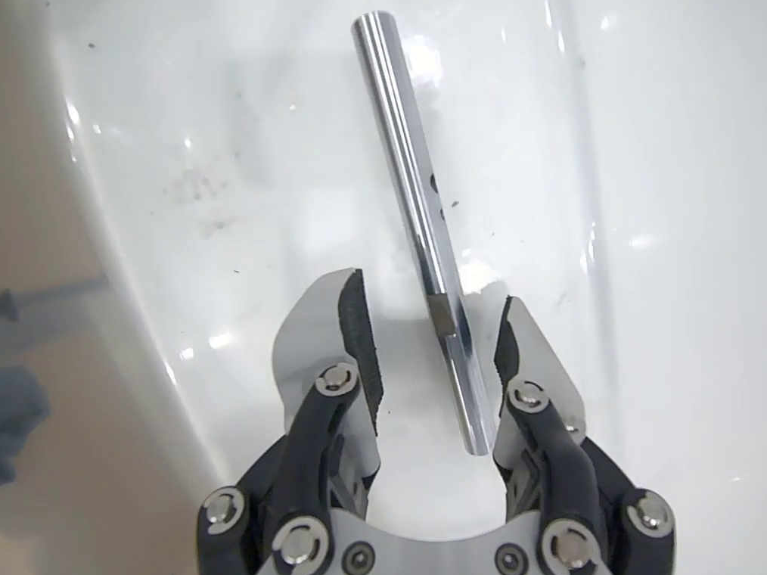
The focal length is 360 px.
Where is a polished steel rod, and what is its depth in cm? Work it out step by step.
Position in the image: (405, 150)
Edges: (369, 13), (489, 450)
Span in the image = sqrt((489 - 369)^2 + (450 - 13)^2) = 453 px
Actual span ≈ 14.8 cm
Distance from the camera = focal length * actual span / span in the image = 360 * 14.8 / 453 = 11.8 cm
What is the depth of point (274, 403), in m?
0.143
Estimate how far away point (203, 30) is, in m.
0.112
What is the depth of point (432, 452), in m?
0.151
